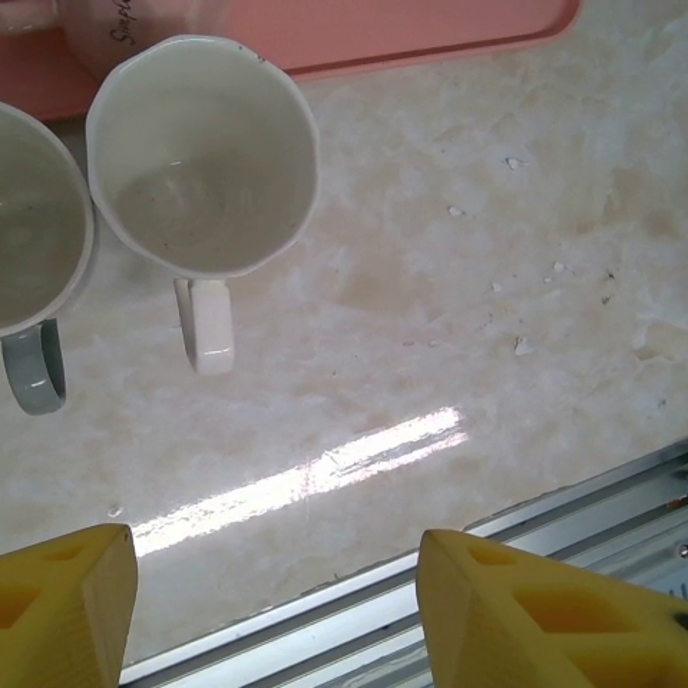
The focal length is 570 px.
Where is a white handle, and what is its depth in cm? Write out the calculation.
Pixel: (211, 328)
Edge pixels: (201, 280), (210, 374)
Apparent size = √((210 − 201)² + (374 − 280)²) = 94 px
Real size ≈ 3.7 cm
Distance = focal length × real size ÷ apparent size = 570 × 3.7 ÷ 94 = 22.4 cm
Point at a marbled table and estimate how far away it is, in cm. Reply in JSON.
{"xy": [512, 287], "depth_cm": 35.5}
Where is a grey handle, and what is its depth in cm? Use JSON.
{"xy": [33, 373], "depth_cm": 21.0}
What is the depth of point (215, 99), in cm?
22.4
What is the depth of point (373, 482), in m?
0.341
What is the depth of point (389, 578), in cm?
34.8
